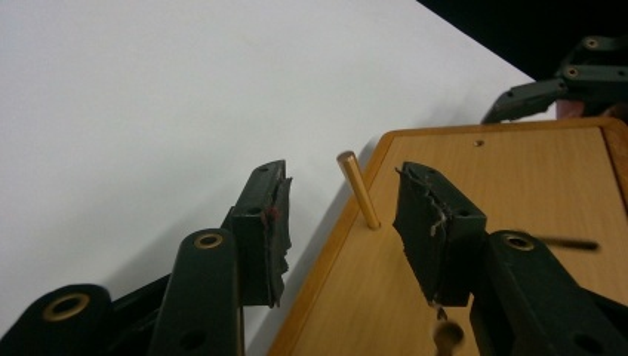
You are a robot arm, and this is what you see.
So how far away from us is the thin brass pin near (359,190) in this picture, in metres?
Somewhere near 0.137 metres.
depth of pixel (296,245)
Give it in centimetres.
It's about 16.1 centimetres away.
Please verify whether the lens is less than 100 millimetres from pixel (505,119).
No.
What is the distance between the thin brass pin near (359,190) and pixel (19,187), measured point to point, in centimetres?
About 14.1 centimetres.
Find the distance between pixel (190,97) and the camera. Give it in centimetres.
The camera is 19.2 centimetres from pixel (190,97).
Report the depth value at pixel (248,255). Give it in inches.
About 2.9 inches from the camera.
